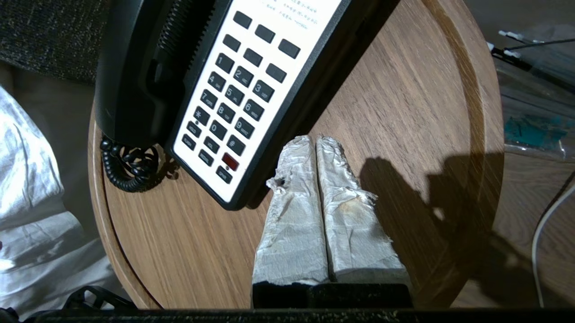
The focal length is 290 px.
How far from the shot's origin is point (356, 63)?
212 millimetres

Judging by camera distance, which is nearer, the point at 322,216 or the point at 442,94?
the point at 322,216

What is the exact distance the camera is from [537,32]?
453 mm

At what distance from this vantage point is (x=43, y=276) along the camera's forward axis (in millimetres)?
524

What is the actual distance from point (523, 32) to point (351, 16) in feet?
1.545

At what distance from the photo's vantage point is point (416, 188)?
0.197 m

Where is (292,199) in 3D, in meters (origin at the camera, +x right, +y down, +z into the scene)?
(0.001, 0.011, 0.085)

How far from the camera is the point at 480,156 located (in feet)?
0.580

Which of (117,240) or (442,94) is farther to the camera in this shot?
(117,240)

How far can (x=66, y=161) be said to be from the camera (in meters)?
0.477

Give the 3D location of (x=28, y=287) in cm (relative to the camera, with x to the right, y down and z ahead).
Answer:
(-46.7, 22.4, 51.1)

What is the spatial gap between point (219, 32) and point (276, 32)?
1.87 inches

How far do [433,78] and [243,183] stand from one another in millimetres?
150

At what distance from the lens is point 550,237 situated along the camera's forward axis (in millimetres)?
630

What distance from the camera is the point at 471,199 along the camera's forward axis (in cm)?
18.0

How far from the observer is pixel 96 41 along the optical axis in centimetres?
44.7

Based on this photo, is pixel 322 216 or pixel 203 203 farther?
pixel 203 203

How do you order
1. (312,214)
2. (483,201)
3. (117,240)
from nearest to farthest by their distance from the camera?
(312,214) < (483,201) < (117,240)

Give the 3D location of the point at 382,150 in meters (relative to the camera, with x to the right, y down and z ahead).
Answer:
(0.068, -0.009, 0.206)

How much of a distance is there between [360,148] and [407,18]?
0.094 meters

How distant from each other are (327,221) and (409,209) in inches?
5.55

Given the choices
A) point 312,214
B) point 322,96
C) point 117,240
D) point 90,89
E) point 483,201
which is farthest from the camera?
point 90,89

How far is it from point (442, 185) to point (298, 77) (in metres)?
0.119
